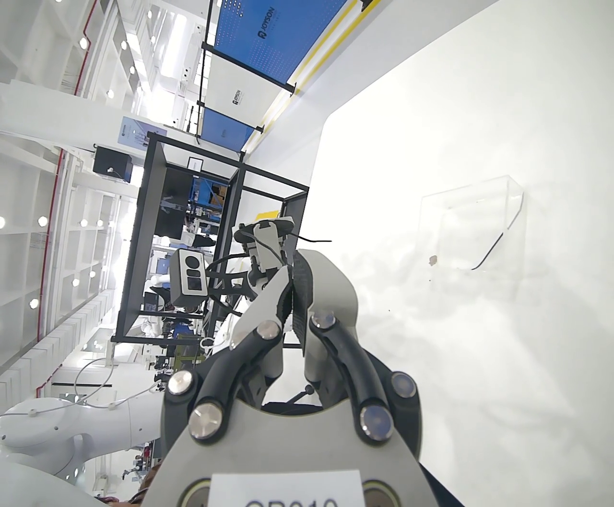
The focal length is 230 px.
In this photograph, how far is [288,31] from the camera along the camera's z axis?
2.15 metres

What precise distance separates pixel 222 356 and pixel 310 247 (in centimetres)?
53.4

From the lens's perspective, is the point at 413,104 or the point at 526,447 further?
the point at 413,104

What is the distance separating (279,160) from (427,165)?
268.4cm

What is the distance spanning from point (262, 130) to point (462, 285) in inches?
159.35

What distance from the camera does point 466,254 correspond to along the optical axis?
26.5 centimetres

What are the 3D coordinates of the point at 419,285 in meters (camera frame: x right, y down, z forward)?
(0.160, 0.055, 0.314)

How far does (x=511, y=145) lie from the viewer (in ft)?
0.78

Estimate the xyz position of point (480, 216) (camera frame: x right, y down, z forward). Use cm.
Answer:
(20.5, -3.4, 25.8)

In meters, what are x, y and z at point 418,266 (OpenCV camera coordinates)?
(0.161, 0.029, 0.321)

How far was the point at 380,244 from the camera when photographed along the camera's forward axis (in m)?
0.39

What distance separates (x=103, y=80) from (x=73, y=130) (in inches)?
65.91

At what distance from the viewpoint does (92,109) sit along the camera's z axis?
268.8 centimetres

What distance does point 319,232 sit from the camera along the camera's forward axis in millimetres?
580

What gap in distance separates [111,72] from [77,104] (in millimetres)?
1660

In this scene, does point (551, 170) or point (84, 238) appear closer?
point (551, 170)

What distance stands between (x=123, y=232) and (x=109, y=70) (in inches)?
110.42

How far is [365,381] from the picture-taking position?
0.212 feet

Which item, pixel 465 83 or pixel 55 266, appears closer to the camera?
pixel 465 83

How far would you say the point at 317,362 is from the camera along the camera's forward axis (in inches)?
3.24

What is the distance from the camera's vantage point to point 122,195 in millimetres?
3880

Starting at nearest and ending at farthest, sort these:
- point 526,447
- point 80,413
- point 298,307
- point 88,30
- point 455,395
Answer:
1. point 298,307
2. point 526,447
3. point 455,395
4. point 80,413
5. point 88,30

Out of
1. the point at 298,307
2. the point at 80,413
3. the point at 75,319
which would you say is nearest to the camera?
the point at 298,307
